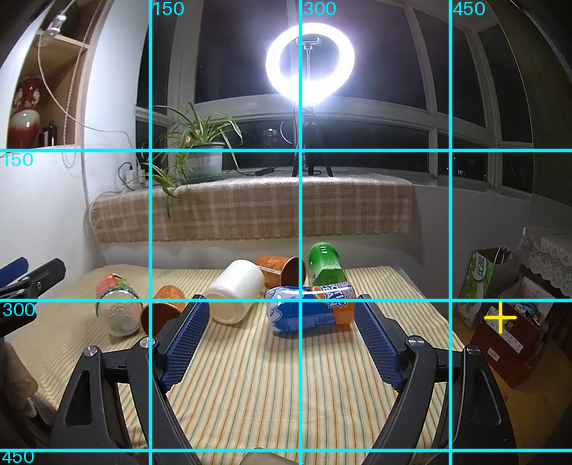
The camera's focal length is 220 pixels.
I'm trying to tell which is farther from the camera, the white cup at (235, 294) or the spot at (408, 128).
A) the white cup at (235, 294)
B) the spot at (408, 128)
B)

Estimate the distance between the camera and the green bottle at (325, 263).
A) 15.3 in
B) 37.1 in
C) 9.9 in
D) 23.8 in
A)

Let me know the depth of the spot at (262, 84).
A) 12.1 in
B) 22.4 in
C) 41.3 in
C)

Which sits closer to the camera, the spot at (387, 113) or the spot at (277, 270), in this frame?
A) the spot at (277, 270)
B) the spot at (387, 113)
A)

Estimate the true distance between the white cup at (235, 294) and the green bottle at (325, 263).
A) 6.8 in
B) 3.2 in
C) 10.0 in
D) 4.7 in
A)

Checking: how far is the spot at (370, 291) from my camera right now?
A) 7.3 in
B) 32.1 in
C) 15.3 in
C)

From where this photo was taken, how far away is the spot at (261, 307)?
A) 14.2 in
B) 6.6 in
A)

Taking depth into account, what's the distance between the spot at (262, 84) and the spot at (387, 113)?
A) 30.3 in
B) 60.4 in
A)

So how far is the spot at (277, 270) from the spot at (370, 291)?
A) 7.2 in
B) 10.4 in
A)

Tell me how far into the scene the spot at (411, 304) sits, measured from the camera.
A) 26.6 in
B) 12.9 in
B)

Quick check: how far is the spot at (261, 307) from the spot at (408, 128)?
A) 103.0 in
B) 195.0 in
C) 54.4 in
C)

